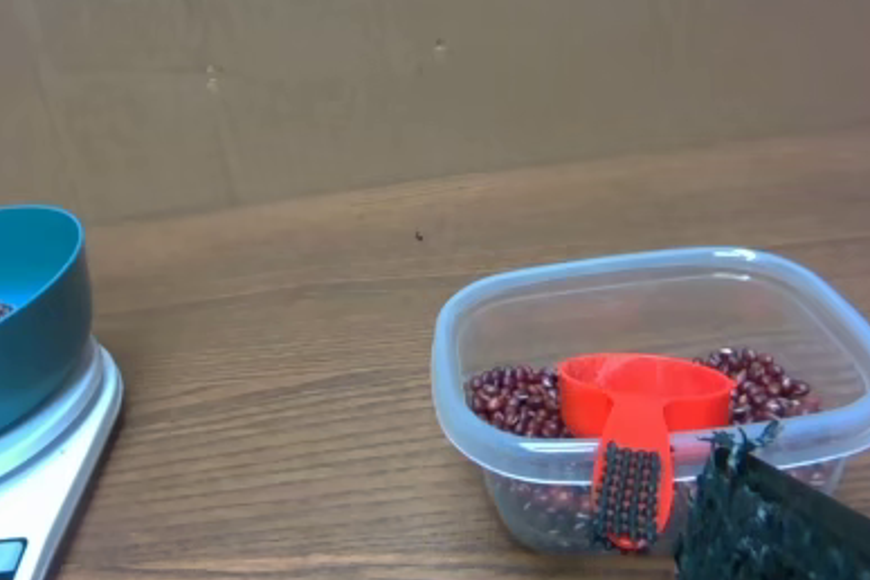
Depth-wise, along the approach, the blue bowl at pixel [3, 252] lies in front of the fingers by 31.9 cm.
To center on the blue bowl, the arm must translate left.
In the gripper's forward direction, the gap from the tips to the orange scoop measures 12.9 cm.
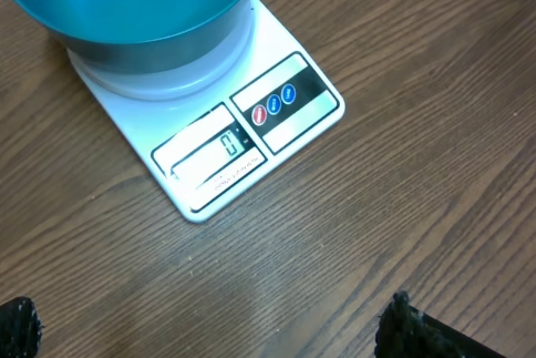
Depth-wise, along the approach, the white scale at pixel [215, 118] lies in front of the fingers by 19.2 cm.
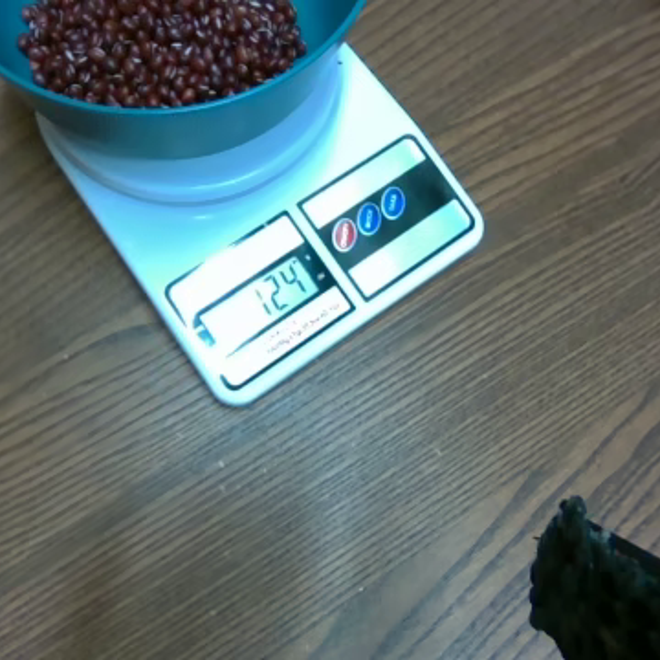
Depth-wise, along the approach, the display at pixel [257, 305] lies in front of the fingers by 17.3 cm.
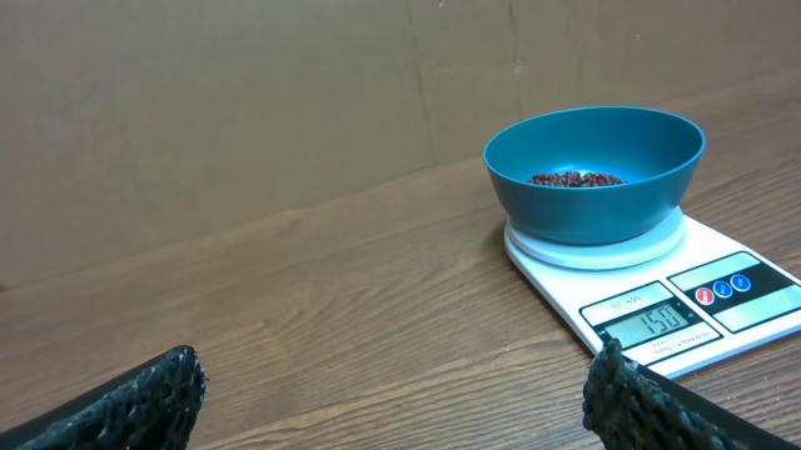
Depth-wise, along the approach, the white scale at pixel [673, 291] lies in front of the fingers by 16.6 cm.
